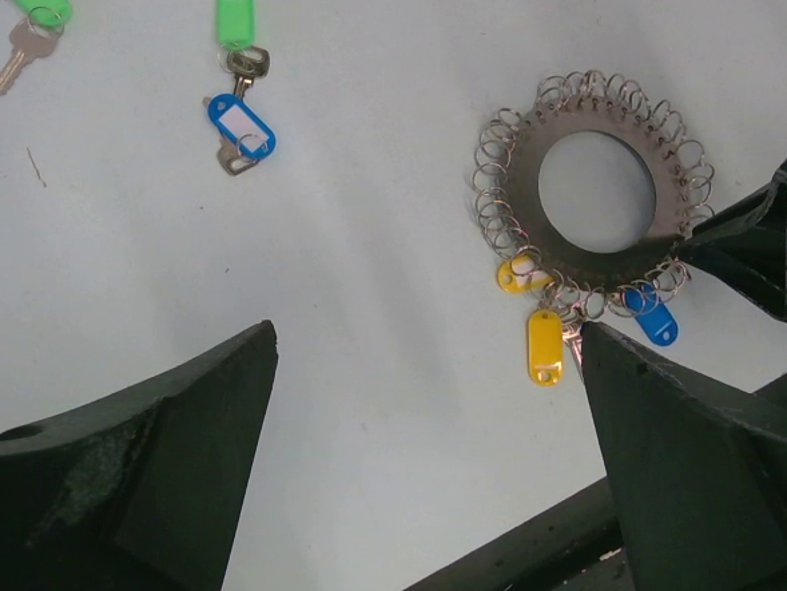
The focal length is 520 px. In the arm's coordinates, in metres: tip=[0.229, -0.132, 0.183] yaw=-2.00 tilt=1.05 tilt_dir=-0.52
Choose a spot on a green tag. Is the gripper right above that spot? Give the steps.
Green tag: pixel (235, 6)
Where the gripper would land: (385, 348)
Gap right in the picture ≈ -0.098 m
Gap up in the picture ≈ 0.214 m
Picture right, in the arm's axes = (cos(yaw), sin(yaw)) = (cos(-2.00), sin(-2.00)) = (-0.416, -0.909)
Picture up, in the arm's axes = (-sin(yaw), cos(yaw)) = (0.909, -0.416)
Move = gap right · picture right + gap up · picture up = -0.098 · (-0.416, -0.909) + 0.214 · (0.909, -0.416) = (0.235, 0.000) m
Target = tip + move = (0.229, -0.132) + (0.235, 0.000) = (0.464, -0.132) m
Distance to move = √(0.235² + 0.000²) = 0.235 m
Lined up (within 0.02 m)? 0.235 ≥ 0.02, so no
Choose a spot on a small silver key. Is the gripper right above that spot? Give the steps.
Small silver key: pixel (31, 46)
Where the gripper would land: (385, 348)
Gap right in the picture ≈ -0.214 m
Gap up in the picture ≈ 0.178 m
Picture right, in the arm's axes = (cos(yaw), sin(yaw)) = (cos(-2.00), sin(-2.00)) = (-0.416, -0.909)
Picture up, in the arm's axes = (-sin(yaw), cos(yaw)) = (0.909, -0.416)
Move = gap right · picture right + gap up · picture up = -0.214 · (-0.416, -0.909) + 0.178 · (0.909, -0.416) = (0.251, 0.120) m
Target = tip + move = (0.229, -0.132) + (0.251, 0.120) = (0.480, -0.012) m
Distance to move = √(0.251² + 0.120²) = 0.278 m
Lined up (within 0.02 m)? 0.278 ≥ 0.02, so no
